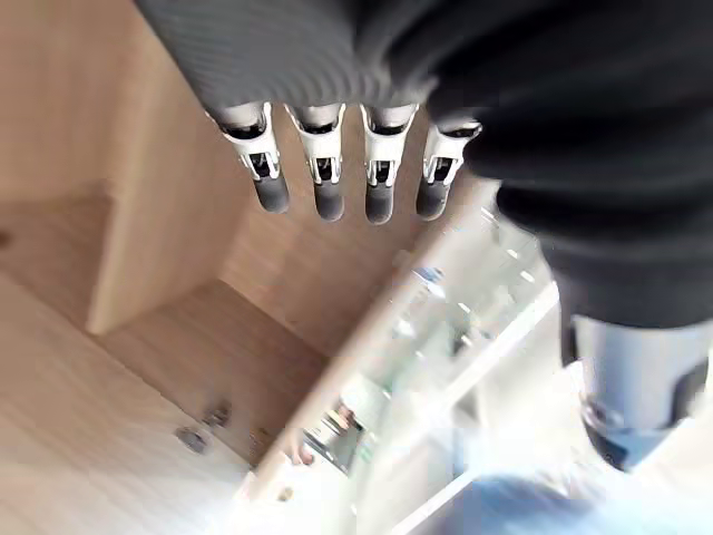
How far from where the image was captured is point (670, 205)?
0.072 meters

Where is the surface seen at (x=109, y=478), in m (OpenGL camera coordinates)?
(-0.366, -0.287, -0.481)

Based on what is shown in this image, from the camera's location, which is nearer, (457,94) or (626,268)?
(457,94)

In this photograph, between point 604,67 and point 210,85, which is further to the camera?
point 210,85

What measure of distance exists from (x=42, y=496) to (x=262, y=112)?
616mm

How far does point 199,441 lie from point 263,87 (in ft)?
2.101

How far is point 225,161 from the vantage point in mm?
547

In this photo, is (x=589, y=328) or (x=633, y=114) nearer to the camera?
(x=633, y=114)

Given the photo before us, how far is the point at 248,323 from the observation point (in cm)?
76.8

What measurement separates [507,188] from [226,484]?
0.634m

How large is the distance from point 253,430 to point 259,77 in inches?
26.16

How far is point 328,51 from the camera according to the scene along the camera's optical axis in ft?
0.197

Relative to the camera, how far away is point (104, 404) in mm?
534

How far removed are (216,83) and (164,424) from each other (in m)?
0.637

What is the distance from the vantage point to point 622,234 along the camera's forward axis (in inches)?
3.11

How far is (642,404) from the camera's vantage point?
14.5cm

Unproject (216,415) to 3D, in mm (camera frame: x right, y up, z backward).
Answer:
(-267, -246, -606)

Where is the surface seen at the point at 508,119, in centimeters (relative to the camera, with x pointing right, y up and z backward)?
(2.6, 2.9, -6.3)

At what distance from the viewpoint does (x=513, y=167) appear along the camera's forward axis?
0.232 ft

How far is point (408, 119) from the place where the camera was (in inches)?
4.90

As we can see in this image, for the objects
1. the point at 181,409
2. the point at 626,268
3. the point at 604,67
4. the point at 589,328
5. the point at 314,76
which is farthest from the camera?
the point at 181,409

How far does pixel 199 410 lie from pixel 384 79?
0.665 metres

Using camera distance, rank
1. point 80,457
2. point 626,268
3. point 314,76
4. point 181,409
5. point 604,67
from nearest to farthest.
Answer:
point 604,67, point 314,76, point 626,268, point 80,457, point 181,409
